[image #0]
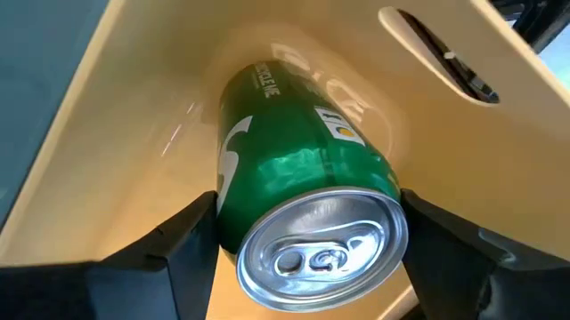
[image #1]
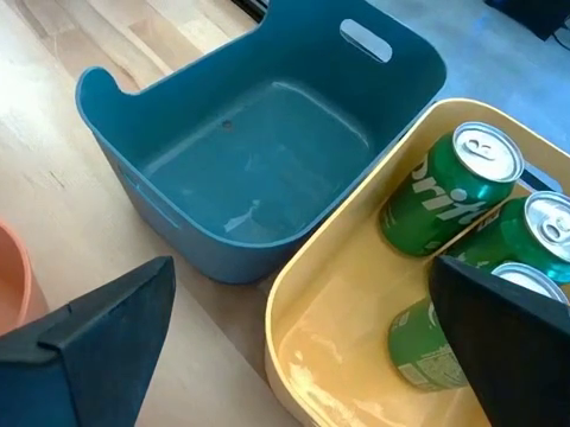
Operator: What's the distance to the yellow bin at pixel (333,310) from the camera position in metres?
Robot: 0.325
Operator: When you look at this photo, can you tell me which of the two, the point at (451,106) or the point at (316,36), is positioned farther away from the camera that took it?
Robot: point at (316,36)
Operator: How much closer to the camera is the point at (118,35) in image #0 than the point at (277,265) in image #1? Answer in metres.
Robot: 0.197
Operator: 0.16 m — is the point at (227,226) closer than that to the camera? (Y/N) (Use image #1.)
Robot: N
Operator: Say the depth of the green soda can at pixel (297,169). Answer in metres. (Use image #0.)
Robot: 0.081
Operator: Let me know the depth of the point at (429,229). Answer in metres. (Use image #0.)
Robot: 0.084
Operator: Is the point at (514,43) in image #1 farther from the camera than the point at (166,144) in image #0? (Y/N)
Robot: Y
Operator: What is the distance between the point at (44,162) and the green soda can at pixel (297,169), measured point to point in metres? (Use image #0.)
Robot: 0.079
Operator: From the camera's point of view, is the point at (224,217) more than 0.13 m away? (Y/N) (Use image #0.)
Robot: N
